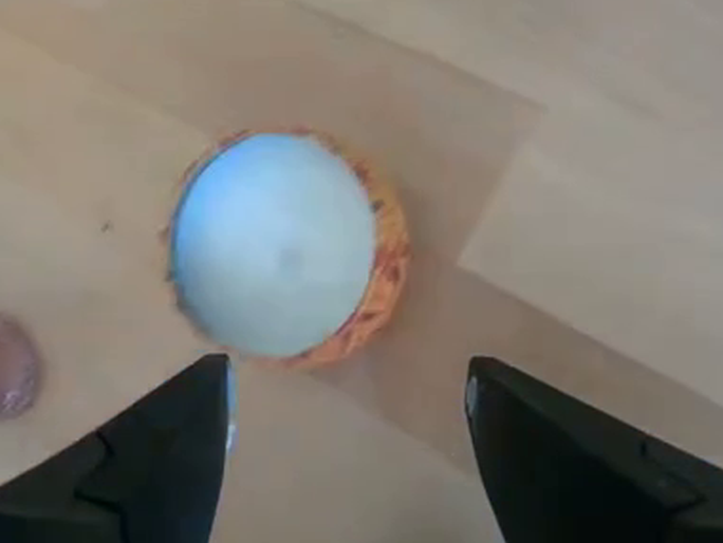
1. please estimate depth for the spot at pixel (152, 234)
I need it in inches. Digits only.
7.8
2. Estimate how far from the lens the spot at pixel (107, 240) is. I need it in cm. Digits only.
20.2
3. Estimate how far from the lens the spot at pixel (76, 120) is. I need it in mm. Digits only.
206
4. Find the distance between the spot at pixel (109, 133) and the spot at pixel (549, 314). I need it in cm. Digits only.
15.1
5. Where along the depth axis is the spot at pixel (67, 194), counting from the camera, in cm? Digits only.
20.7
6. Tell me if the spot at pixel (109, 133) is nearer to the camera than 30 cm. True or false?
True
